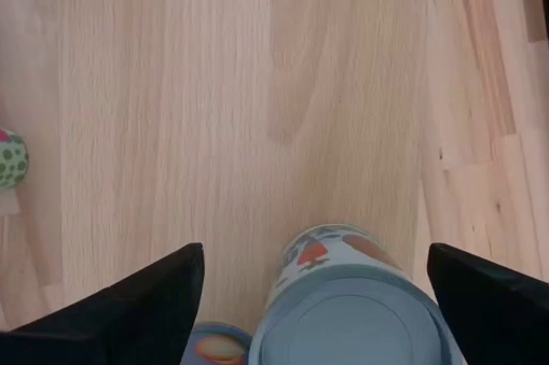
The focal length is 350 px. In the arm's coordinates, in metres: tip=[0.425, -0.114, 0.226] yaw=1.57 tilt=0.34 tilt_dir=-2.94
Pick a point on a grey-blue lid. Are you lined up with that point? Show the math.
Grey-blue lid: at (357, 338)
Spot straight below the gripper: (322, 253)
Error right in the picture: about 0.011 m
Error up in the picture: about -0.026 m
Picture right, in the arm's axes = (cos(yaw), sin(yaw)) = (cos(1.57), sin(1.57)) = (0.001, 1.000)
Picture up, in the arm's axes = (-sin(yaw), cos(yaw)) = (-1.000, 0.001)
Move = error right * picture right + error up * picture up = 0.011 * (0.001, 1.000) + (-0.026) * (-1.000, 0.001) = (0.026, 0.011) m
Target = tip + move = (0.425, -0.114) + (0.026, 0.011) = (0.451, -0.103) m
Length of the move = sqrt(0.026^2 + 0.011^2) = 0.028 m
Lined up (within 0.02 m)? 0.028 >= 0.02, so no
